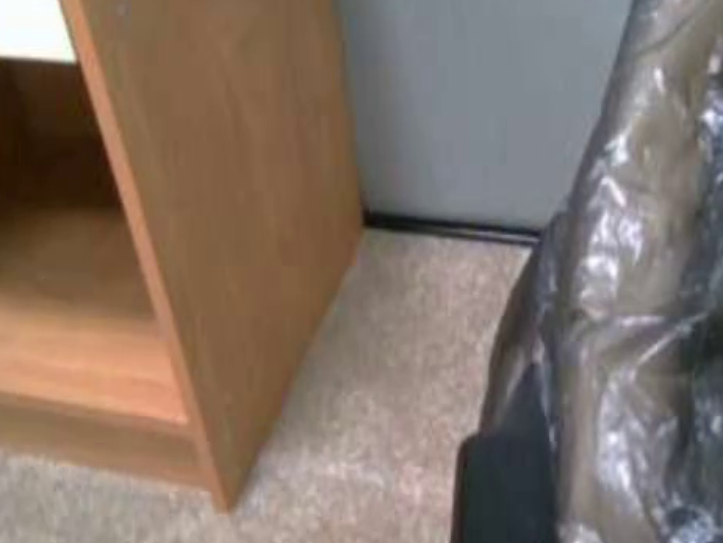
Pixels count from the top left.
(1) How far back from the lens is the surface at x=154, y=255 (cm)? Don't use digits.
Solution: Forty-six centimetres
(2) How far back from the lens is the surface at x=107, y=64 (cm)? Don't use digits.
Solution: Forty-one centimetres
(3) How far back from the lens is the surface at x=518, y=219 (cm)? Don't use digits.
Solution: Sixty-five centimetres
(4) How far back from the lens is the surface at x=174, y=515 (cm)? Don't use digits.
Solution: Fifty-five centimetres
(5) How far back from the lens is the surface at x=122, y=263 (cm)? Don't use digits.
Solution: Sixty-four centimetres
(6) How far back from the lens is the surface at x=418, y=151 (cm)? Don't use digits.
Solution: Sixty-six centimetres
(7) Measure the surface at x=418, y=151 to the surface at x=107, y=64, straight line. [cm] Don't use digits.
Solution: Thirty centimetres
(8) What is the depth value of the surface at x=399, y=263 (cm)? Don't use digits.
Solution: Sixty-nine centimetres
